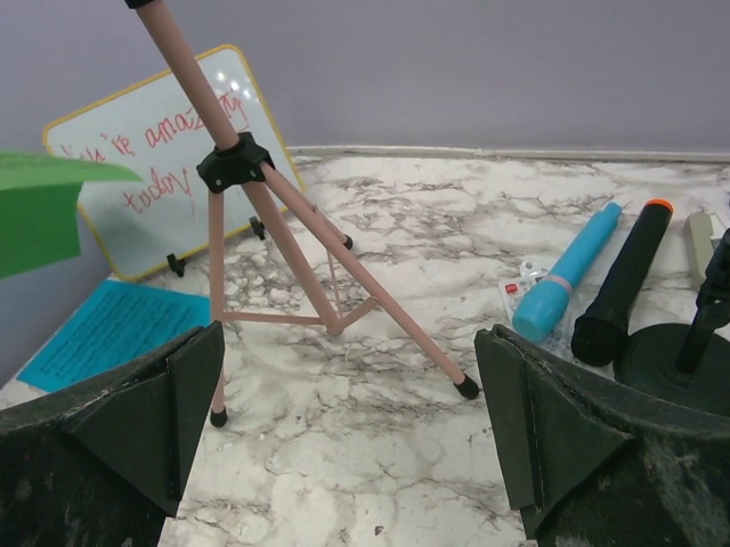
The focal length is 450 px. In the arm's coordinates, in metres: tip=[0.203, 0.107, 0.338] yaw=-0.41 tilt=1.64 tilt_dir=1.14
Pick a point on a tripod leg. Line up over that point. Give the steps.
Tripod leg: at (277, 182)
Where the gripper would land: below the picture
Error right in the picture ≈ -0.087 m
Error up in the picture ≈ 0.217 m
Picture right, in the arm's axes = (cos(yaw), sin(yaw)) = (cos(-0.41), sin(-0.41)) = (0.917, -0.399)
Picture up, in the arm's axes = (-sin(yaw), cos(yaw)) = (0.399, 0.917)
Move = error right × picture right + error up × picture up = -0.087 × (0.917, -0.399) + 0.217 × (0.399, 0.917) = (0.007, 0.234) m
Goal = tip + move = (0.203, 0.107) + (0.007, 0.234) = (0.210, 0.341) m
Length of the move = √(0.007² + 0.234²) = 0.234 m
Lined up to begin with (within 0.02 m)? 0.234 ≥ 0.02, so no
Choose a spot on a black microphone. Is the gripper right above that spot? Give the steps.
Black microphone: at (601, 327)
Where the gripper would land: below the picture
Error right in the picture ≈ 0.163 m
Error up in the picture ≈ 0.174 m
Picture right, in the arm's axes = (cos(yaw), sin(yaw)) = (cos(-0.41), sin(-0.41)) = (0.917, -0.399)
Picture up, in the arm's axes = (-sin(yaw), cos(yaw)) = (0.399, 0.917)
Move = error right × picture right + error up × picture up = 0.163 × (0.917, -0.399) + 0.174 × (0.399, 0.917) = (0.219, 0.095) m
Goal = tip + move = (0.203, 0.107) + (0.219, 0.095) = (0.422, 0.202) m
Length of the move = √(0.219² + 0.095²) = 0.239 m
Lined up (within 0.02 m)? 0.239 ≥ 0.02, so no
